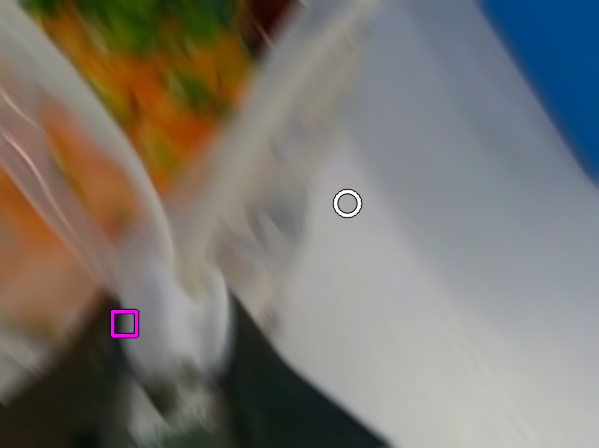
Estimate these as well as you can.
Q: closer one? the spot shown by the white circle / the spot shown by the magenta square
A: the spot shown by the magenta square
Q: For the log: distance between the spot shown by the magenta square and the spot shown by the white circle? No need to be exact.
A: about 10 inches
